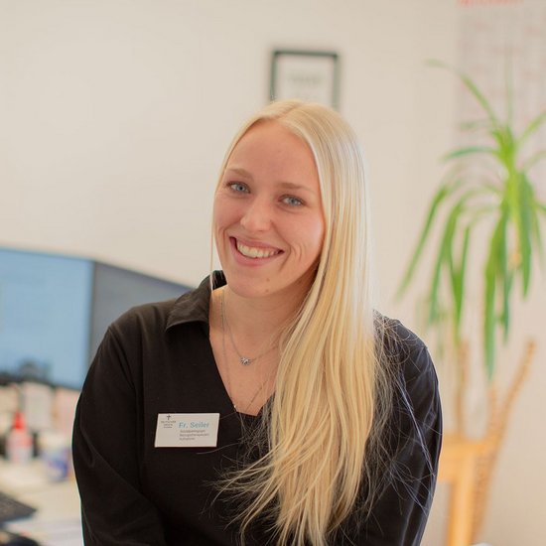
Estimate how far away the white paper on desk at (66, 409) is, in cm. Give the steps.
Endpoints: (68, 388), (59, 432)
True size ~ 14.0 cm
Apparent size = sqrt((68 - 59)**2 + (432 - 388)**2) = 45 px
Focal length ~ 870 px
Distance = focal length * true size / apparent size = 870 * 14.0 / 45 = 270.7 cm
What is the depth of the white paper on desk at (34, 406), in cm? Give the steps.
Endpoints: (37, 383), (37, 431)
True size ~ 15.2 cm
Apparent size = 431 - 383 = 48 px
Distance = focal length * true size / apparent size = 870 * 15.2 / 48 = 275.5 cm
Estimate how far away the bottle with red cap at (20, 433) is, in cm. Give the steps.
Endpoints: (18, 410), (18, 463)
True size ~ 16.2 cm
Apparent size = 463 - 410 = 53 px
Distance = focal length * true size / apparent size = 870 * 16.2 / 53 = 265.9 cm
